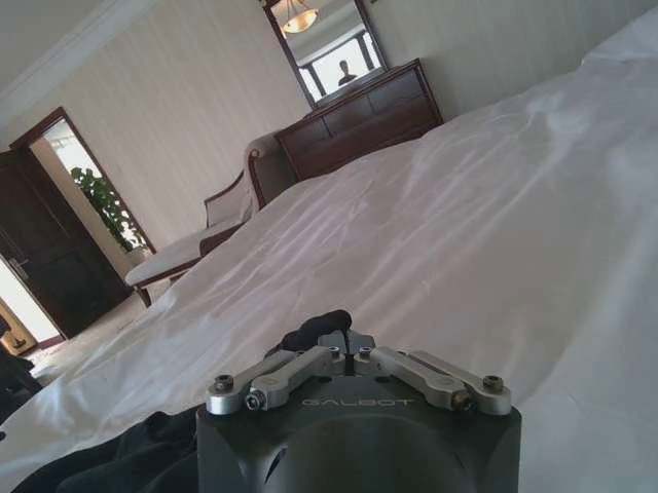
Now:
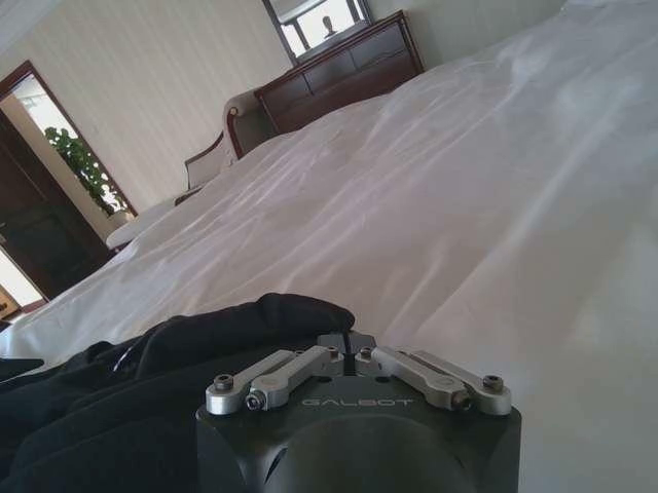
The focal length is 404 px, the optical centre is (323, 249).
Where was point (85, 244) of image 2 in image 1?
[104, 281]
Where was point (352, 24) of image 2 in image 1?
[367, 70]
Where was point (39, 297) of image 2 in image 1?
[56, 333]
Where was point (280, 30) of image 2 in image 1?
[298, 74]
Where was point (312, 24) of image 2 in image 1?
[327, 68]
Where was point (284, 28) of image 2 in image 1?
[301, 72]
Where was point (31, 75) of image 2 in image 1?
[62, 120]
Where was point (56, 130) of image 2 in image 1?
[81, 170]
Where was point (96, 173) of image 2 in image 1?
[116, 210]
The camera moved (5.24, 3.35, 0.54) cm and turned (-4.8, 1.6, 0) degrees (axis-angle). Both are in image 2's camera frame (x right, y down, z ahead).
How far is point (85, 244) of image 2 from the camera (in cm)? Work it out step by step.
In image 1: (104, 281)
Lens distortion: small
With the camera's turn undone = (104, 281) rotated by (4.8, -1.6, 0) degrees = (90, 247)
Disparity in x = 90 − 85 = 5 px, too small to triangulate
Estimated depth ≈ 465.2 cm
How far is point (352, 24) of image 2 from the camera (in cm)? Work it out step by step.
In image 1: (367, 70)
Lens distortion: small
With the camera's turn undone = (367, 70) rotated by (4.8, -1.6, 0) degrees = (357, 28)
Disparity in x = 357 − 352 = 5 px, too small to triangulate
Estimated depth ≈ 298.3 cm
